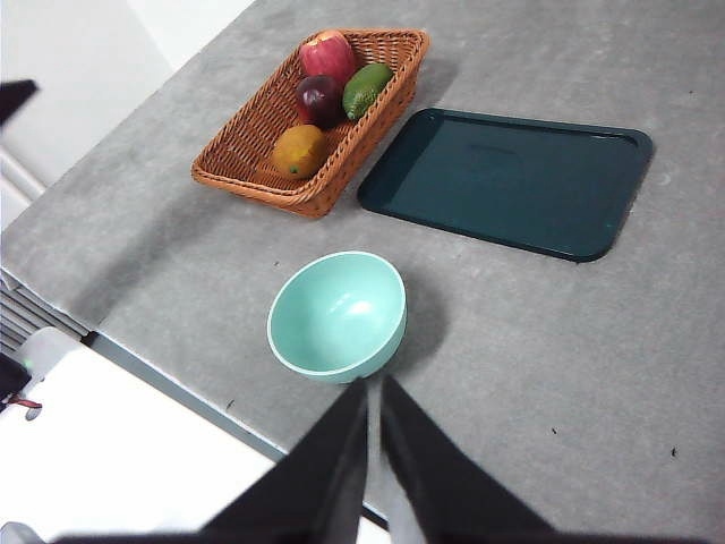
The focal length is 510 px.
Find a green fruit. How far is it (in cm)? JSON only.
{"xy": [365, 90], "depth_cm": 59.0}
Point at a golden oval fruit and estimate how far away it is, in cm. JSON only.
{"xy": [297, 151], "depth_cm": 56.0}
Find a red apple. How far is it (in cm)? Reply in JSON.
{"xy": [330, 54], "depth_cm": 63.5}
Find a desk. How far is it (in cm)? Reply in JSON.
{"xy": [544, 341], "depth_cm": 40.4}
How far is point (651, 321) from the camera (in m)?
0.388
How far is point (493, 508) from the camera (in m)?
0.071
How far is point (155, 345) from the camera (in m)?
0.527
